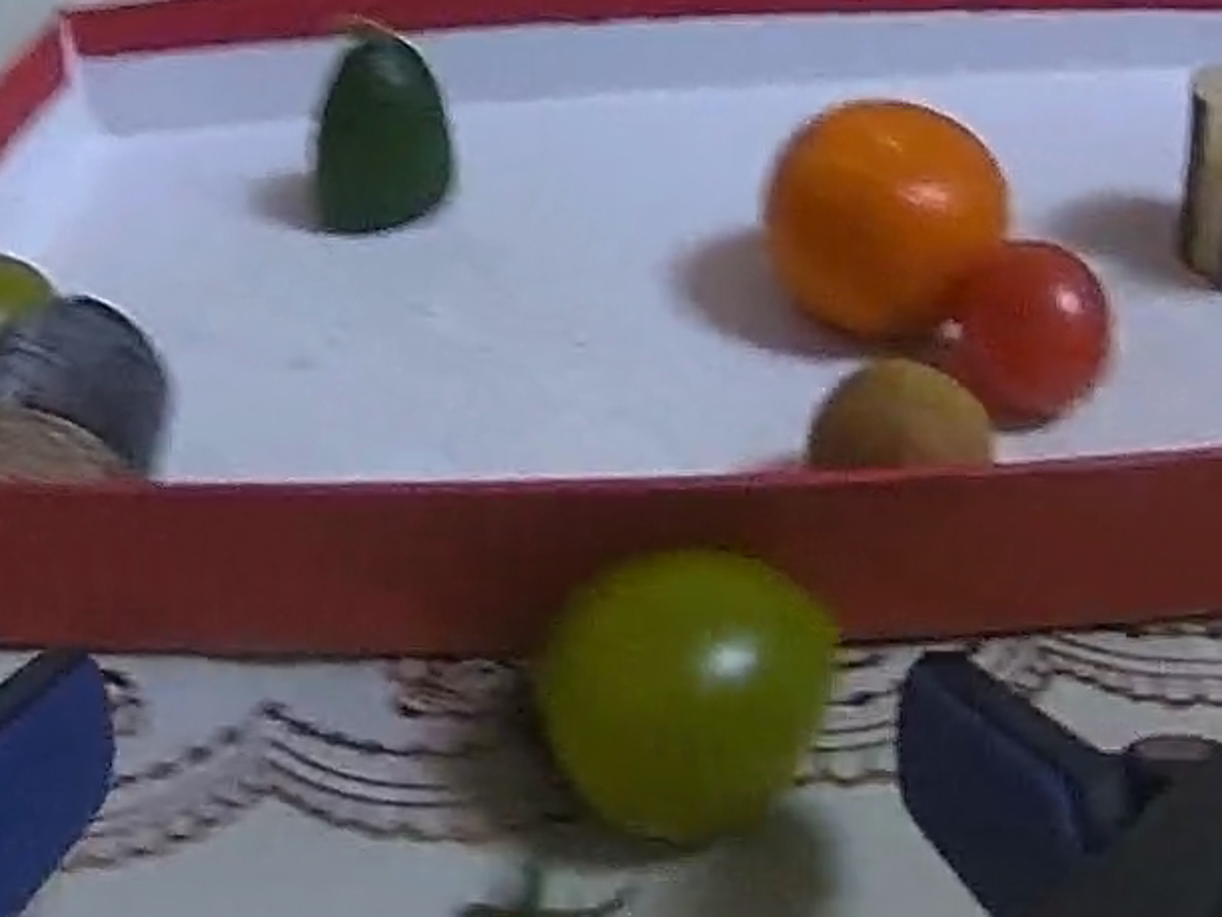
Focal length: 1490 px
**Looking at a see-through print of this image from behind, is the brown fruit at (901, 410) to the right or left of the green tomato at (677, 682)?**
Left.

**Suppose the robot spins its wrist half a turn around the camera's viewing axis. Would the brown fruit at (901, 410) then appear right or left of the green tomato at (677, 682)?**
Left.

